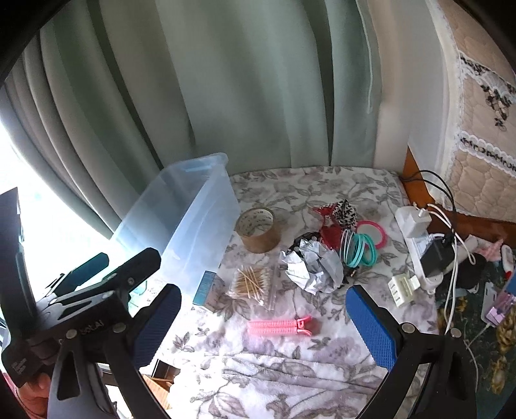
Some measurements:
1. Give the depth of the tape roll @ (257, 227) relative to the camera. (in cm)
About 45.4 cm.
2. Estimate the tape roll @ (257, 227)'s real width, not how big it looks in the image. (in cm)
About 7.8 cm.
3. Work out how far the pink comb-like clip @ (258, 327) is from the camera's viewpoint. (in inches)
About 11.8 in.
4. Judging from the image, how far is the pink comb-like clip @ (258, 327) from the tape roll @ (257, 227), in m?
About 0.227 m.
